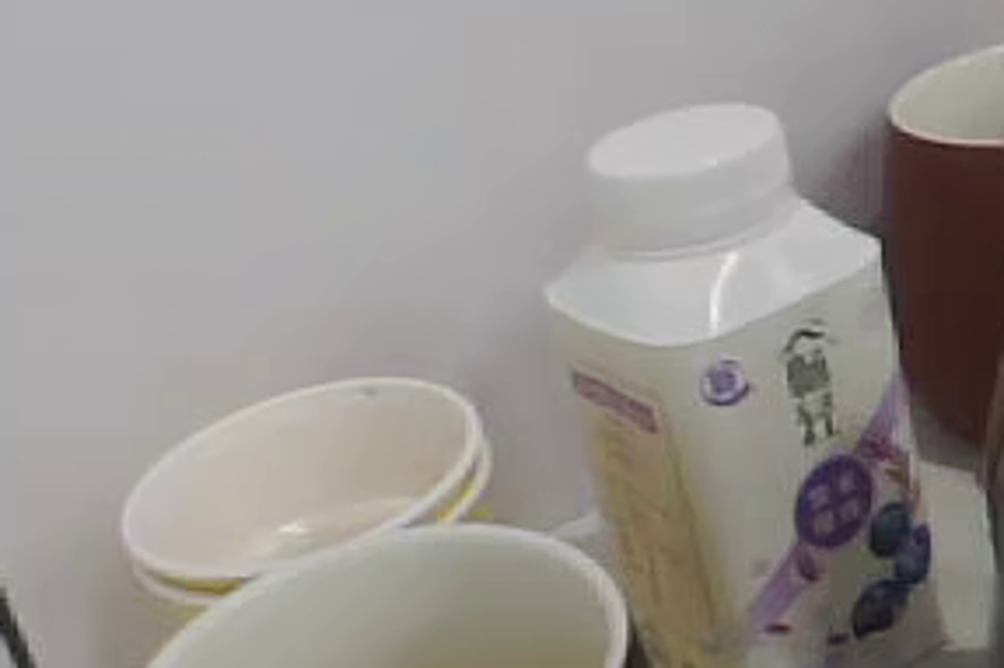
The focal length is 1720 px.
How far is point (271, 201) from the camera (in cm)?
39.5
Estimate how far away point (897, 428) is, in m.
0.351
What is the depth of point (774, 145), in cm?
33.5
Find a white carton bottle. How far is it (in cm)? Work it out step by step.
Position in the image: (729, 435)
Edges: (586, 448), (895, 356)
Apparent size = sqrt((895 - 586)^2 + (448 - 356)^2) = 322 px
Physical size ≈ 6.6 cm
Depth = focal length * physical size / apparent size = 1720 * 6.6 / 322 = 35.3 cm
